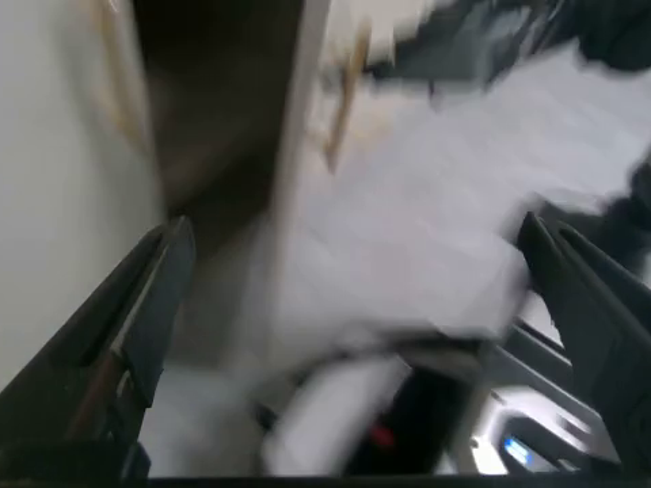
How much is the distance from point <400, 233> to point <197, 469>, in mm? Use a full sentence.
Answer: Measured in 3D, the distance from point <400, 233> to point <197, 469> is 733 mm.
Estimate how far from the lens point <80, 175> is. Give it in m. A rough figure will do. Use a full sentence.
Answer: The distance between the lens and point <80, 175> is 0.39 m.
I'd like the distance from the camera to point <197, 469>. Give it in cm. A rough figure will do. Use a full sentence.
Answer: The distance from the camera to point <197, 469> is 75 cm.
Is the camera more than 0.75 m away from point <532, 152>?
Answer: Yep.
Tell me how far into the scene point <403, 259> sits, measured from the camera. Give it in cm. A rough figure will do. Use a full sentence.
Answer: The depth of point <403, 259> is 114 cm.
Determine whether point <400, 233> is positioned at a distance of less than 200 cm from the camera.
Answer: Yep.
